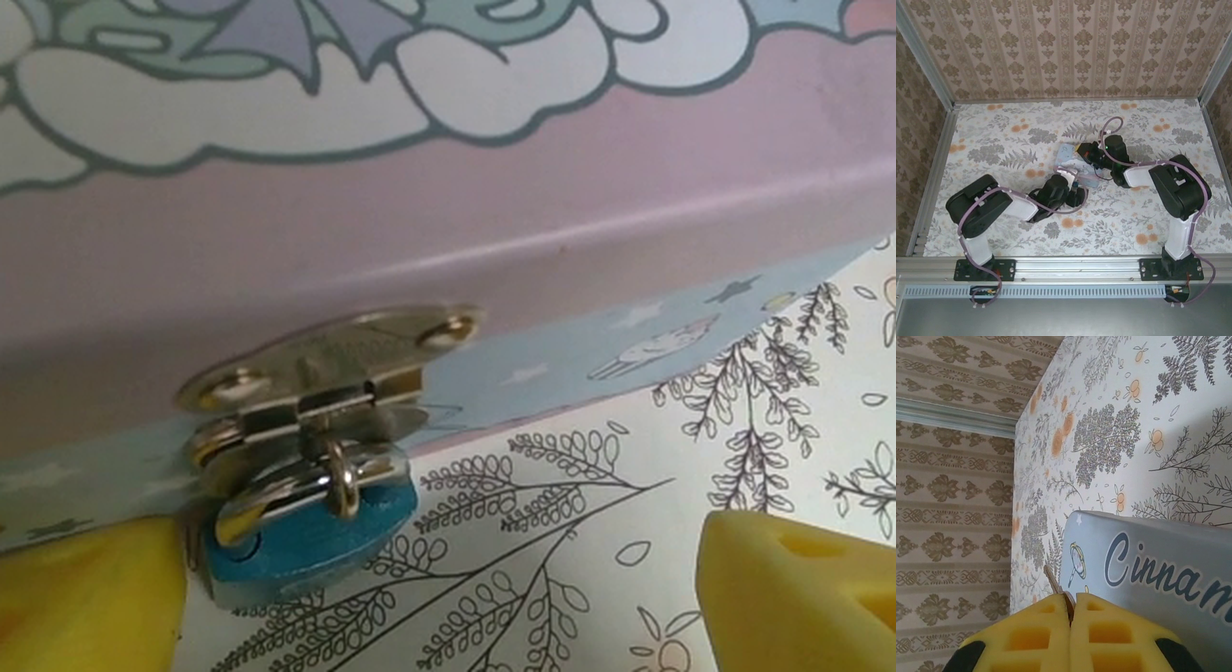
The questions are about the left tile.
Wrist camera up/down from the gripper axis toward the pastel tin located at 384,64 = Up.
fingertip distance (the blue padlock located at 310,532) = 1.7 cm.
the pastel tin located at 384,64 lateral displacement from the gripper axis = Left by 0.5 cm.
